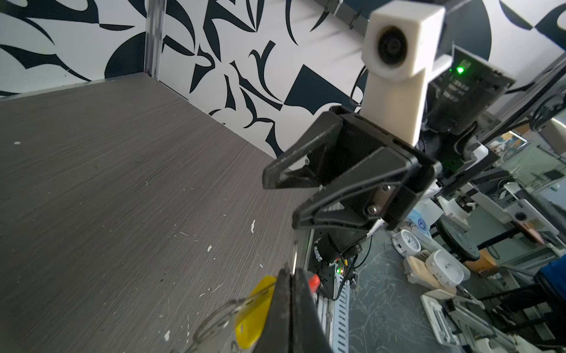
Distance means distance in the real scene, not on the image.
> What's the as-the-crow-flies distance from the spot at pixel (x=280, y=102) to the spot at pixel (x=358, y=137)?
56.6 centimeters.
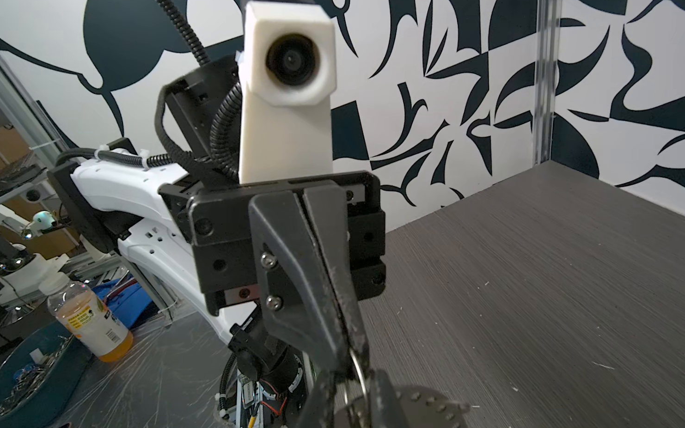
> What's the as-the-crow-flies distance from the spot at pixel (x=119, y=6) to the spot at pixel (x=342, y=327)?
64.8 centimeters.
